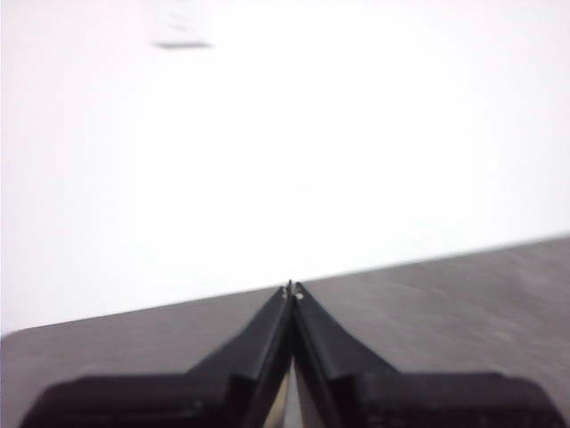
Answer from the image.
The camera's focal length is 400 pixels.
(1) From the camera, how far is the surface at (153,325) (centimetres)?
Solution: It's about 73.6 centimetres away.
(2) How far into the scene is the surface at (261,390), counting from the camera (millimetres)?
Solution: It's 79 millimetres away.
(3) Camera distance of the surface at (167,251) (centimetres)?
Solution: Its depth is about 75.5 centimetres.
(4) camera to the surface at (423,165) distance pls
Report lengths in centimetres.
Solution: About 83.6 centimetres.
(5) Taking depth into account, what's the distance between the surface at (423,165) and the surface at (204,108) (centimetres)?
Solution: Approximately 45.2 centimetres.
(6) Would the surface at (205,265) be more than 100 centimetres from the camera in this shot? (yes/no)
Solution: No.
